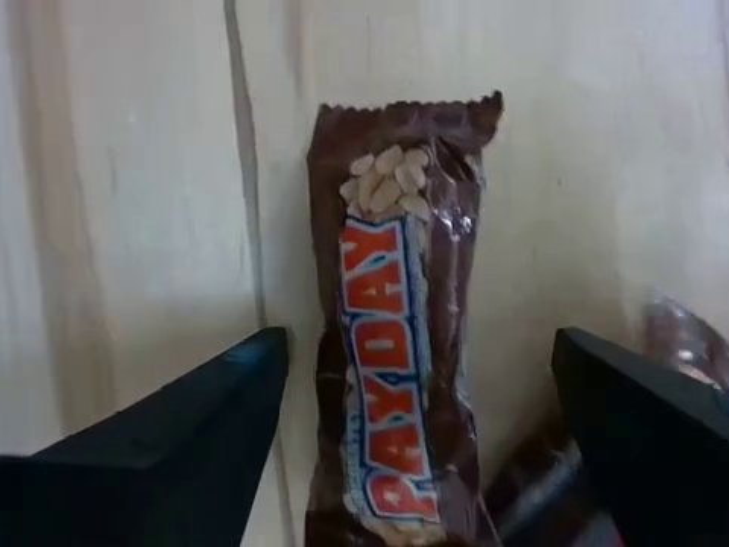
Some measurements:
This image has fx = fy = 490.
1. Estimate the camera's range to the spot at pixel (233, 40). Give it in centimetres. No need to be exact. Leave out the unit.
11
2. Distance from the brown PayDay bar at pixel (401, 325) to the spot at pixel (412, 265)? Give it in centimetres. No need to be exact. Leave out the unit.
1
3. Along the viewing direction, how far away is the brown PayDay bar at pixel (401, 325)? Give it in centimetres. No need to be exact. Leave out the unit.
9
